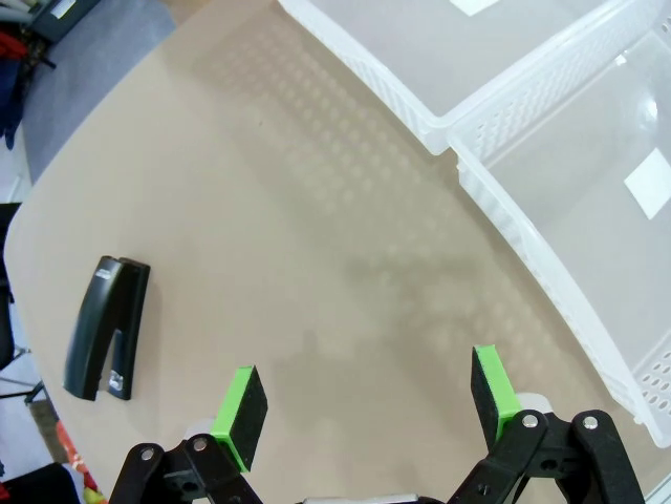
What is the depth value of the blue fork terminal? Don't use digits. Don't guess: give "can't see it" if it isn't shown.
can't see it
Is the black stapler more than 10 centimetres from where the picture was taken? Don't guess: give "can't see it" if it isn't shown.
yes
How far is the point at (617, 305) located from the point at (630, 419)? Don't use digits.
nine centimetres
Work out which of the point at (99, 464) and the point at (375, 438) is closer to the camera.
the point at (375, 438)
